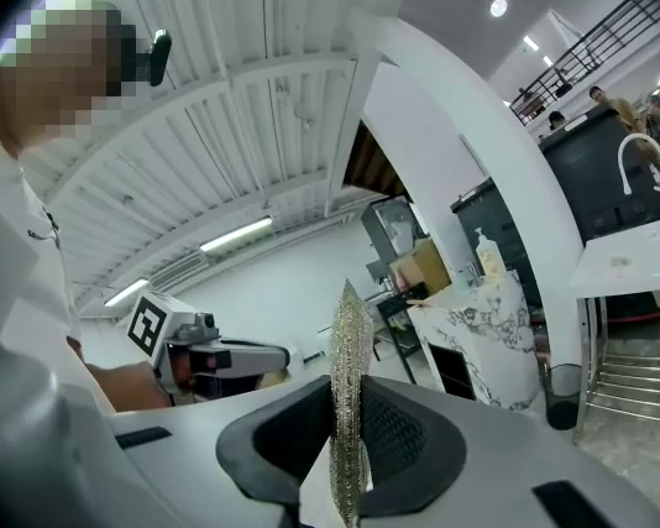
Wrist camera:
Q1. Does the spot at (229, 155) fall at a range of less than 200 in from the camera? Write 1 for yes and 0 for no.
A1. 1

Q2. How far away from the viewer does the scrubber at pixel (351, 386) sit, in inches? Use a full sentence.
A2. In this image, the depth of the scrubber at pixel (351, 386) is roughly 3.3 in.

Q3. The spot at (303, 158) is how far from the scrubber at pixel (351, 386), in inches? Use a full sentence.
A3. The straight-line distance between the scrubber at pixel (351, 386) and the spot at (303, 158) is 113.3 in.

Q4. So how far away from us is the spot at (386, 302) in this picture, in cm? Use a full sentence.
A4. The camera sees the spot at (386, 302) at a depth of 148.1 cm.

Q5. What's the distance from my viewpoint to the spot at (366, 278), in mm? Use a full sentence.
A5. The spot at (366, 278) has a depth from the camera of 3985 mm.

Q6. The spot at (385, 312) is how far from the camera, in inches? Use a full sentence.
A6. The estimated depth of the spot at (385, 312) from the camera is 57.7 in.

